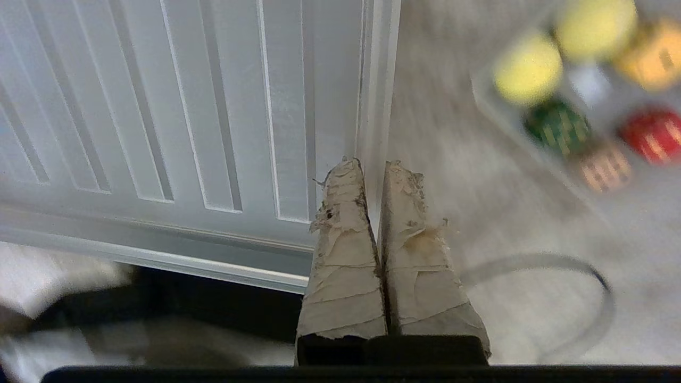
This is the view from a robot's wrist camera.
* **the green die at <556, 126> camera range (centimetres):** 39.3
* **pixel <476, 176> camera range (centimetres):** 44.4
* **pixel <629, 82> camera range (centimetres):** 35.6
